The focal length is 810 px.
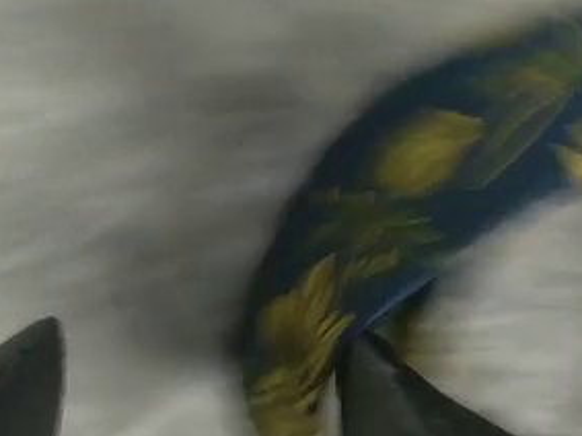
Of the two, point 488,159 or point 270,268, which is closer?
point 488,159

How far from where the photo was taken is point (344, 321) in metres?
0.150

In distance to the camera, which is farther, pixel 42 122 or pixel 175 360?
pixel 175 360

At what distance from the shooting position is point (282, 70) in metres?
0.164

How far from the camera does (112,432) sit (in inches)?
7.51

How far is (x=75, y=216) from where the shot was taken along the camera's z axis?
163mm

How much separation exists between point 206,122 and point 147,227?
0.026 metres

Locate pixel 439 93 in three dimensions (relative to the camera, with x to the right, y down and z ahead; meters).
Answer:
(0.030, -0.025, 0.169)

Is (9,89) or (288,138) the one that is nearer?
(9,89)

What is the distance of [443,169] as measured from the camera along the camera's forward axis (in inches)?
6.15

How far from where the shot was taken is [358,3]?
0.536 ft

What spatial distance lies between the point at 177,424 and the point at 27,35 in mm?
101

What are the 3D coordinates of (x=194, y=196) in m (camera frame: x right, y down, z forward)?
(-0.021, -0.005, 0.170)

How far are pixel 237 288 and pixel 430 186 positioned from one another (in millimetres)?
53

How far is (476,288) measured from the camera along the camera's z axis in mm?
209

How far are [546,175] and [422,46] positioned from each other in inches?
1.61

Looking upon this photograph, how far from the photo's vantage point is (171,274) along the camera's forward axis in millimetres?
177

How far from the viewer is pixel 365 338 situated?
13.8 centimetres

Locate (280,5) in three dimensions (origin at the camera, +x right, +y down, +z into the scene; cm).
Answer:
(-0.2, -4.1, 15.8)

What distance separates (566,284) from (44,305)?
13.6cm
